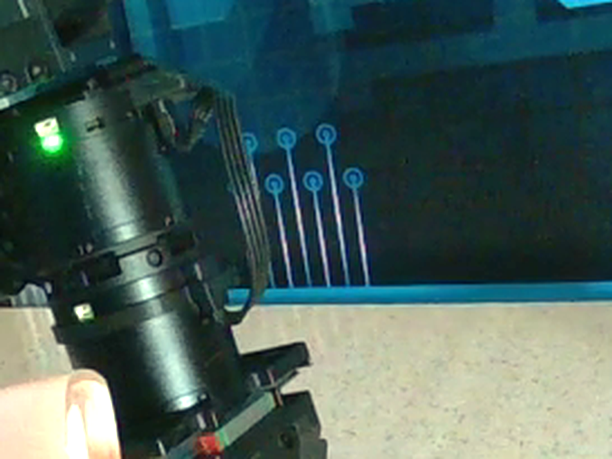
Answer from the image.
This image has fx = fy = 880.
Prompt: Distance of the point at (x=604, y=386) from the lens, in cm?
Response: It's about 51.6 cm away.

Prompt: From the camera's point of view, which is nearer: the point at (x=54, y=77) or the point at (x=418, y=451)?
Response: I'd say the point at (x=54, y=77).

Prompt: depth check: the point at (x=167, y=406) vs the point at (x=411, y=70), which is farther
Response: The point at (x=411, y=70) is the more distant one.

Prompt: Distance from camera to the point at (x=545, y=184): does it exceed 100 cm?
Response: nope

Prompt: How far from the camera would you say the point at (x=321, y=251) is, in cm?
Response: Somewhere near 77.9 cm.

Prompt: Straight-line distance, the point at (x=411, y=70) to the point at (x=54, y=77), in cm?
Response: Roughly 47.8 cm.

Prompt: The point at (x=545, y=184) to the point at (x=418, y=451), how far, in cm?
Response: 28.8 cm

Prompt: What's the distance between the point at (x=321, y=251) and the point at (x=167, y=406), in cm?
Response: That's roughly 51.0 cm.

